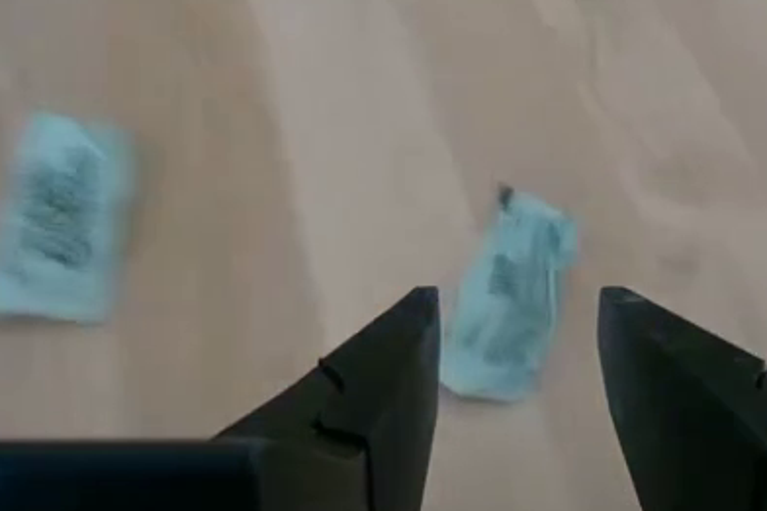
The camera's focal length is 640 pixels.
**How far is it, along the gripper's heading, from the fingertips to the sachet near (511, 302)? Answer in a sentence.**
In the pointing direction, the distance still to close between the jaws and the sachet near (511, 302) is 5.1 centimeters.

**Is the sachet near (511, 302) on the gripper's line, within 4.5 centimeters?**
yes

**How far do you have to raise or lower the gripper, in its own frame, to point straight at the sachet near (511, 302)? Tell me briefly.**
It's 2.7 centimeters down in the gripper's frame.

